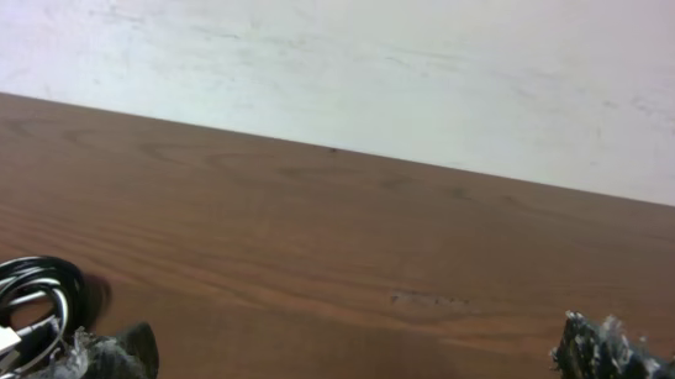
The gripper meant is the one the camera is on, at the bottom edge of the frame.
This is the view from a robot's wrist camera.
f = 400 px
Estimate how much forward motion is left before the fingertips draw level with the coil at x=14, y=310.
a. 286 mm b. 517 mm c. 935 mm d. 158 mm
d
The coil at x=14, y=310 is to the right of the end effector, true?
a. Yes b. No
b
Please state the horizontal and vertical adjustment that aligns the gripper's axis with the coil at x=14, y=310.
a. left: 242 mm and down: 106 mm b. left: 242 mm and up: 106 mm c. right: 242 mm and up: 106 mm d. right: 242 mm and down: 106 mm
a
